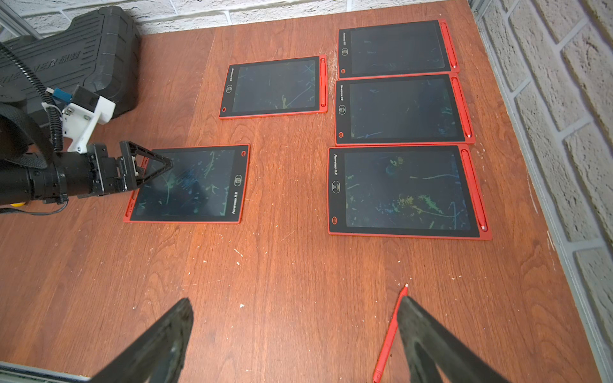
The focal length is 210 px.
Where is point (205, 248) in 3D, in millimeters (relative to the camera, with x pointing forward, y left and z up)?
(340, 144, -89)

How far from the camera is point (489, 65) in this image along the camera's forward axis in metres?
0.401

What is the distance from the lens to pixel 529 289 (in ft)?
0.907

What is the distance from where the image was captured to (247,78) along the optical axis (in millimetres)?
460

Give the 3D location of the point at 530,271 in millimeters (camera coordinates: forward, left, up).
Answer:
(283, -309, -102)

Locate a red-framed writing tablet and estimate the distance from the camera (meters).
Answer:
(189, 183), 0.383 meters

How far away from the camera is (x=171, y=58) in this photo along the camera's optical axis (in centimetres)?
51.7

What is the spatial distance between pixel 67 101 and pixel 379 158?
0.466m

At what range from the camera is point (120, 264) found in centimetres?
34.8

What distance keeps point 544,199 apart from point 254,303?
44.5 centimetres

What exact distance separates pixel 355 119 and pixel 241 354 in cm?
38.6

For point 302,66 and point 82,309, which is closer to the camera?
point 82,309

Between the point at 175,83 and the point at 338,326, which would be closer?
the point at 338,326

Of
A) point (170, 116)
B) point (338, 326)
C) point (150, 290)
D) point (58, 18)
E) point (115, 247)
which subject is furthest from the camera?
point (58, 18)

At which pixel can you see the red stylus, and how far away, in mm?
[391, 331], 273 mm

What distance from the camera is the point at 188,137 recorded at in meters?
0.421

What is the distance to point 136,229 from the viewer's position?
1.200 feet

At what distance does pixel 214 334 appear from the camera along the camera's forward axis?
0.297 meters

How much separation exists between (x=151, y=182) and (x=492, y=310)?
0.552 metres
